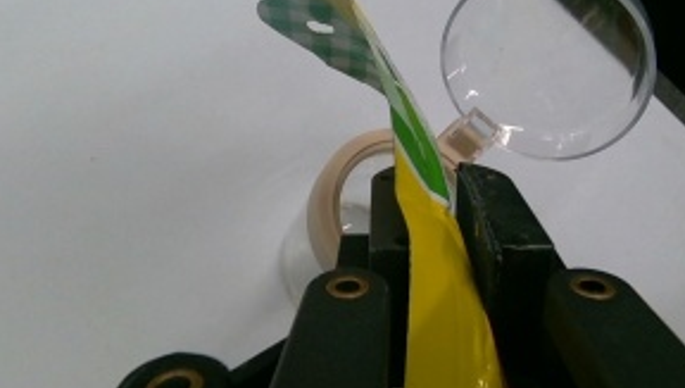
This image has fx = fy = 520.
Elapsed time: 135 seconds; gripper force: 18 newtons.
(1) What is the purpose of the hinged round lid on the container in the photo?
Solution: It is used to close the container and protect its contents.
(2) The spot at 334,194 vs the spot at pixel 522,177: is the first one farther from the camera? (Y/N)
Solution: N.
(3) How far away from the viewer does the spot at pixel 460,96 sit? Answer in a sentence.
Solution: That's 21.4 cm.
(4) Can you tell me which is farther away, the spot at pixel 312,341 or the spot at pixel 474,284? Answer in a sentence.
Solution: The spot at pixel 474,284 is farther.
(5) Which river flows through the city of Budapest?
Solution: The Danube flows through Budapest.
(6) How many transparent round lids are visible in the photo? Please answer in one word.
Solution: One
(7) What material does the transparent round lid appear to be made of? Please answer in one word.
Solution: Plastic
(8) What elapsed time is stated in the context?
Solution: The stated elapsed time is 135 seconds.
